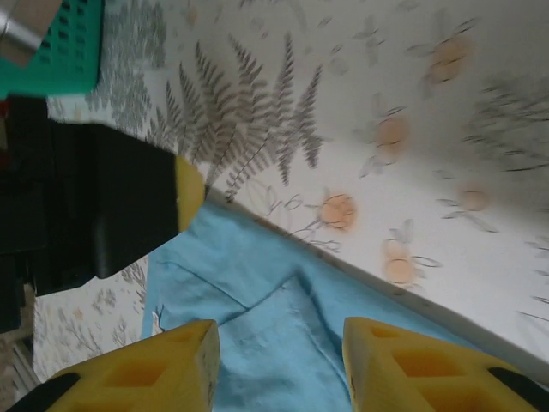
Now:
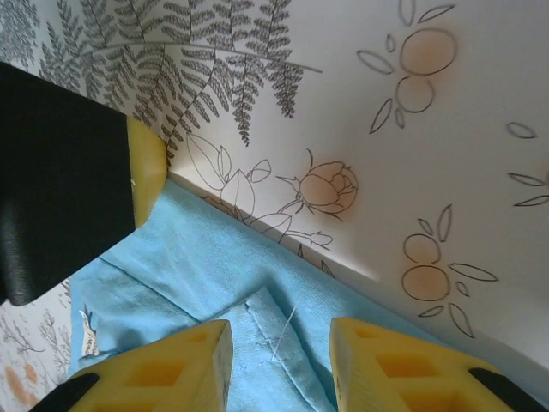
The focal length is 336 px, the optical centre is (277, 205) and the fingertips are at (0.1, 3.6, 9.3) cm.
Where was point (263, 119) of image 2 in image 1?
[297, 169]
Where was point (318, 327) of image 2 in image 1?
[330, 303]
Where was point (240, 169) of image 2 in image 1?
[281, 201]
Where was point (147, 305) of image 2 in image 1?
[211, 298]
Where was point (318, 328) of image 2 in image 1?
[330, 304]
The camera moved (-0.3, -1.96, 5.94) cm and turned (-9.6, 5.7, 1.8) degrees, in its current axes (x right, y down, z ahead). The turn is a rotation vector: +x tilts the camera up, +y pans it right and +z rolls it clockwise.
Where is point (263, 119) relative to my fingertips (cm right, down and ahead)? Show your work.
In image 1: (297, 169)
Lens distortion: small
Corrected for the turn = (297, 169) rotated by (9.6, -5.7, -1.8) degrees = (261, 110)
Shift in y = 110 - 119 = -9 px, too small to triangulate
Depth by eye ≈ 11.0 cm
Right of the camera = (x - centre x) * depth / focal length = (263 - 277) * 11.0 / 336 = -0.5 cm
Down from the camera = (y - centre y) * depth / focal length = (119 - 205) * 11.0 / 336 = -2.8 cm
Offset = (right, down, depth) - fingertips = (-0.5, -2.8, 11.0) - (0.1, 3.6, 9.3) = (-0.6, -6.4, 1.7) cm
Between the fingers? no
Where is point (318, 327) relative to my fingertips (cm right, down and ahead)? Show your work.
In image 1: (330, 303)
Lens distortion: small
Corrected for the turn = (330, 303) rotated by (9.6, -5.7, -1.8) degrees = (297, 242)
Shift in y = 242 - 327 = -85 px
Pixels from centre = 242 - 205 = 37 px
Depth = (focal length * move down - pixels from centre * move ahead) / shift = (336 * (-1.96) - 37 * 5.94) / (-85) = (-658.56 - 219.78) / (-85) = -878.34 / (-85) = 10.3 cm
Right of the camera = (x - centre x) * depth / focal length = (318 - 277) * 10.3 / 336 = 1.3 cm
Down from the camera = (y - centre y) * depth / focal length = (327 - 205) * 10.3 / 336 = 3.7 cm
Offset = (right, down, depth) - fingertips = (1.3, 3.7, 10.3) - (0.1, 3.6, 9.3) = (1.2, 0.1, 1.0) cm
Between the fingers? maybe
